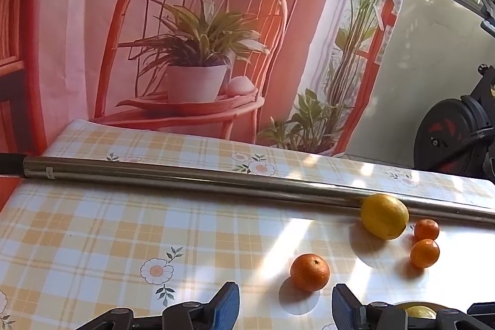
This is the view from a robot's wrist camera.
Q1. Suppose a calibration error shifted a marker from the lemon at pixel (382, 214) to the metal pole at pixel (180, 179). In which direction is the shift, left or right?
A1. left

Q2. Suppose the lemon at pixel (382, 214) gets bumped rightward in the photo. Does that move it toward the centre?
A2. no

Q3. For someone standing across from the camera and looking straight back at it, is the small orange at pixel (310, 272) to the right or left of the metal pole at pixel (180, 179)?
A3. left

